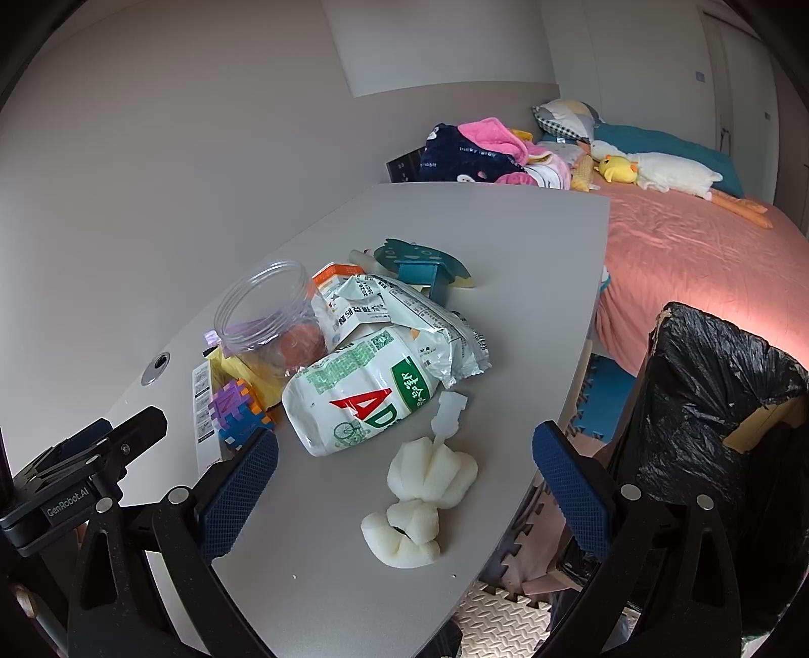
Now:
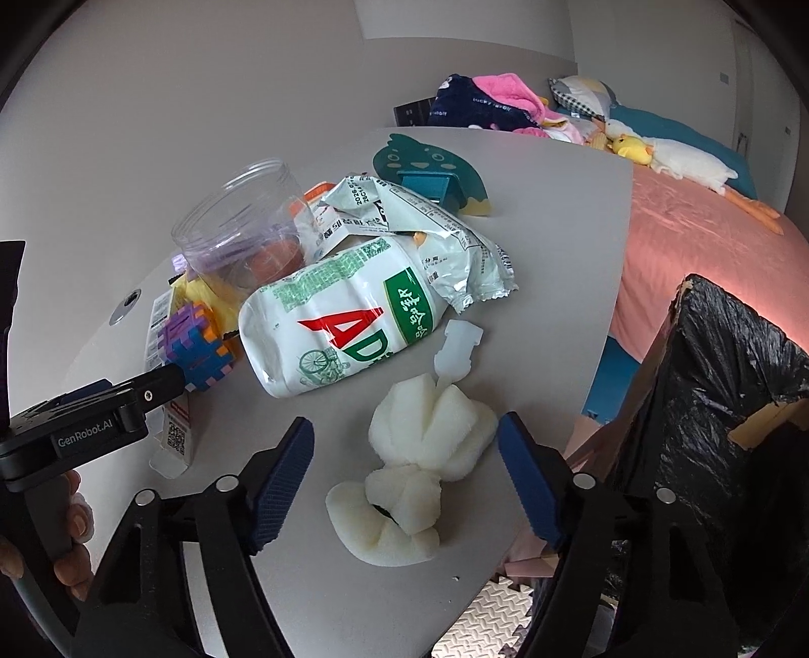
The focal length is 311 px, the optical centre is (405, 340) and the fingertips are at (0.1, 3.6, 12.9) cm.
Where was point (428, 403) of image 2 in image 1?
[427, 457]
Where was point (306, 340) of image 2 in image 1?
[336, 415]
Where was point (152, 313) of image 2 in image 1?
[194, 383]
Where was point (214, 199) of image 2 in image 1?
[242, 292]
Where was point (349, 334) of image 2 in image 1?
[368, 409]
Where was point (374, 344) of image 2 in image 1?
[387, 415]
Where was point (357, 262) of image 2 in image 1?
[369, 353]
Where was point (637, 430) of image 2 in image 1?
[615, 459]
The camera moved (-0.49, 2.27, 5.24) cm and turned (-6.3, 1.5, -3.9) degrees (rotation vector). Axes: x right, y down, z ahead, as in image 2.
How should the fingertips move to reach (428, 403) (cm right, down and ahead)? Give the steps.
In image 1: (427, 457)
Lens distortion: too large to triangulate
Estimated depth ≈ 11.1 cm
Right of the camera = (x - centre x) · depth / focal length = (428 - 405) · 11.1 / 311 = 0.8 cm
Down from the camera = (y - centre y) · depth / focal length = (403 - 340) · 11.1 / 311 = 2.2 cm
Offset = (right, down, depth) - fingertips = (0.8, 2.2, 11.1) - (0.1, 3.6, 12.9) = (0.7, -1.4, -1.8) cm
Between the fingers? maybe
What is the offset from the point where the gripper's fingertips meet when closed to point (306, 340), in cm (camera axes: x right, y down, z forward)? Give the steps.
In image 1: (336, 415)
Lens distortion: too large to triangulate
Estimated depth ≈ 13.4 cm
Right of the camera = (x - centre x) · depth / focal length = (306 - 405) · 13.4 / 311 = -4.3 cm
Down from the camera = (y - centre y) · depth / focal length = (340 - 340) · 13.4 / 311 = 0.0 cm
Offset = (right, down, depth) - fingertips = (-4.3, 0.0, 13.4) - (0.1, 3.6, 12.9) = (-4.4, -3.6, 0.5) cm
Between the fingers? no
